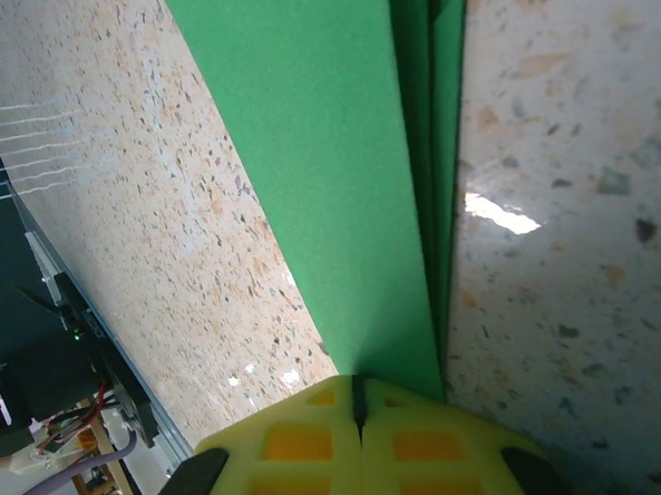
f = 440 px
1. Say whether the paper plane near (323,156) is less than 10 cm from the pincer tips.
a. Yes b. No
a
